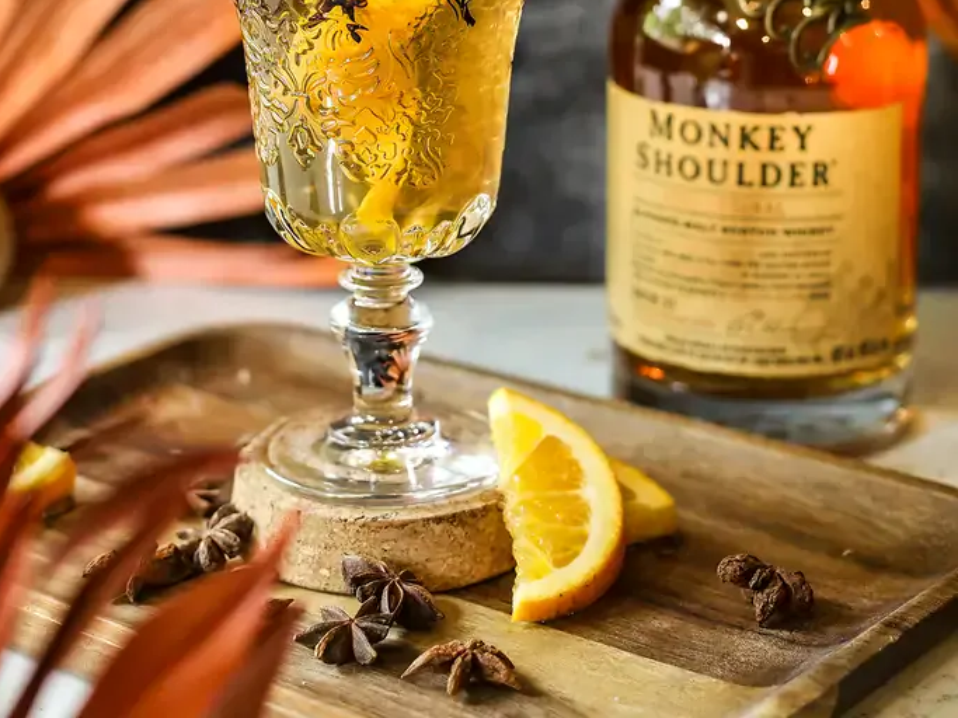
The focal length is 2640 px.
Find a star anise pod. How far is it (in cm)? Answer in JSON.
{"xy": [469, 665], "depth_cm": 64.1}
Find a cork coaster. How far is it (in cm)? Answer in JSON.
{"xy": [378, 533], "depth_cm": 69.1}
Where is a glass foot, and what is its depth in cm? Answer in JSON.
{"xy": [383, 457], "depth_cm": 72.1}
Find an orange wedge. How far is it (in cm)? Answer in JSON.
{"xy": [554, 509], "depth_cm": 69.6}
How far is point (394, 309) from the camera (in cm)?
71.7
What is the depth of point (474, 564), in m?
0.697
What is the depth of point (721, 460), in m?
0.762
